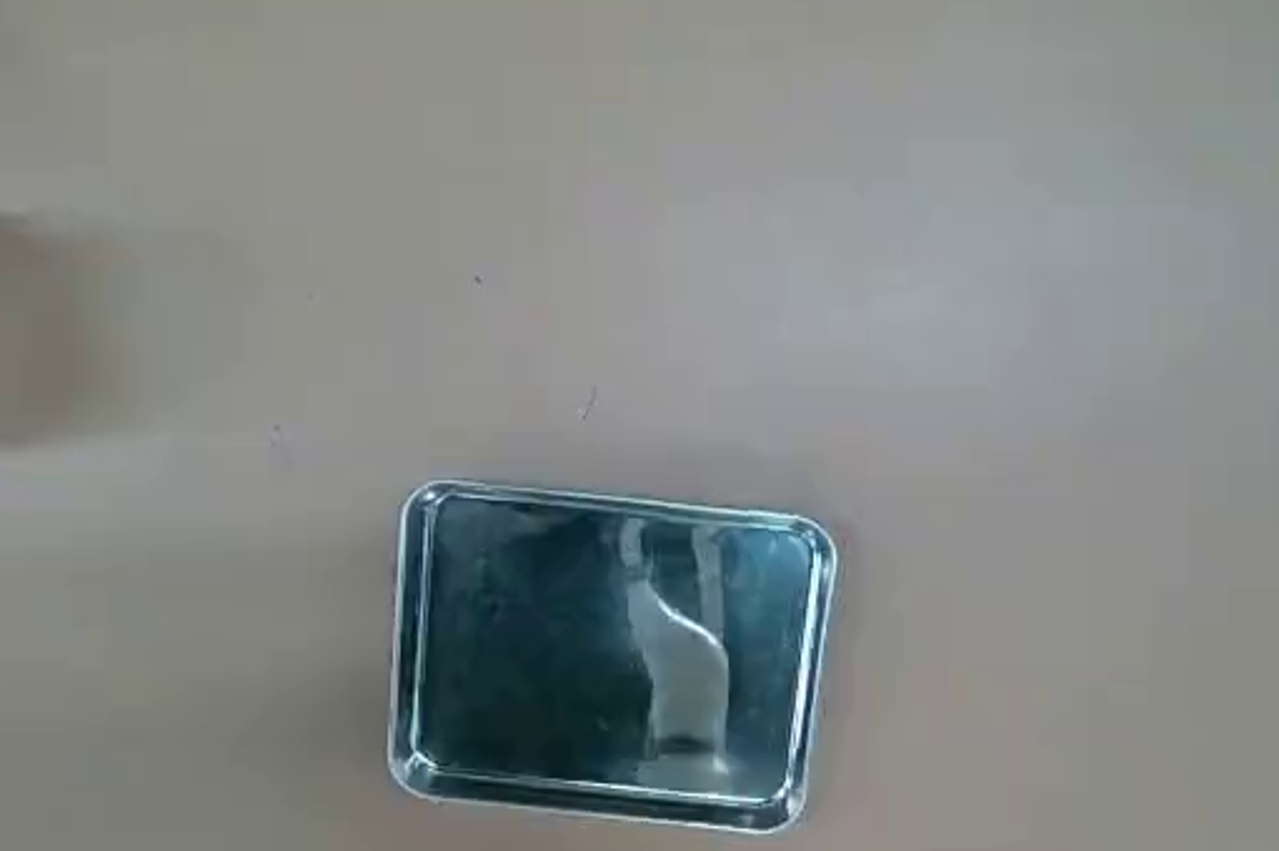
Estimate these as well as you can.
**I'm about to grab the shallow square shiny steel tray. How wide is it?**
11 in.

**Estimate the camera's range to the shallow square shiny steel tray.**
24 in.

